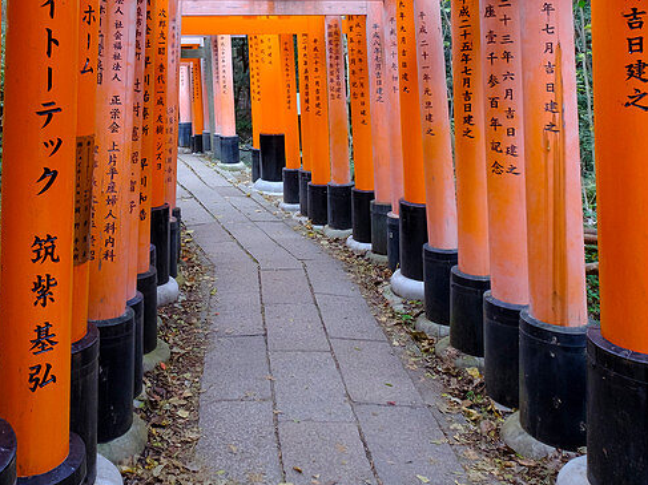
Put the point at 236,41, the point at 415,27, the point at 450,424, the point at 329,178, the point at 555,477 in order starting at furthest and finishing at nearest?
1. the point at 236,41
2. the point at 329,178
3. the point at 415,27
4. the point at 450,424
5. the point at 555,477

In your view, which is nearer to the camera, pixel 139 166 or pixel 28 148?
pixel 28 148

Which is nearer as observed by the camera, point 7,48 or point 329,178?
point 7,48

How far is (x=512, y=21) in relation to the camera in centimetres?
530

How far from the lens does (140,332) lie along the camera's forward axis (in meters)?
5.39

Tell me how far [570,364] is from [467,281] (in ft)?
6.31

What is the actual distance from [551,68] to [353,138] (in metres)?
7.36

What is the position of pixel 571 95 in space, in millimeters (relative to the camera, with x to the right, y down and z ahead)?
(1633, -986, 4666)

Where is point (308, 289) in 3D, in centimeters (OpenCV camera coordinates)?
(-21, 57, 907)

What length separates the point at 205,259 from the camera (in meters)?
10.6

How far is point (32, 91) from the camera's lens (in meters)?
2.74

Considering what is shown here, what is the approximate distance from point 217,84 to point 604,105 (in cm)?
1862

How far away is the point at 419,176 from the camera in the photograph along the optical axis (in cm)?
871

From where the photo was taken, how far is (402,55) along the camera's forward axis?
8.24 m

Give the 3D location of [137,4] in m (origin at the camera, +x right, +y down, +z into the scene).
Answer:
(-1.38, -1.76, 5.09)

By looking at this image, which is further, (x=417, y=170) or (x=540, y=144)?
(x=417, y=170)

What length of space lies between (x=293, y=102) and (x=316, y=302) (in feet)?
26.8

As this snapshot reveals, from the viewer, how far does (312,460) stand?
4.73 m

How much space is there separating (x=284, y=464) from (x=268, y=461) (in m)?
0.11

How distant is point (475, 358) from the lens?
6.46 metres

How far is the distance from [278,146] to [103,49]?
13.5 m

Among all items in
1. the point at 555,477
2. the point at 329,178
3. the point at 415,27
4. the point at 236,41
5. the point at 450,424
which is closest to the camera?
the point at 555,477

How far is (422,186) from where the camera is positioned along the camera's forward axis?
8.68 metres
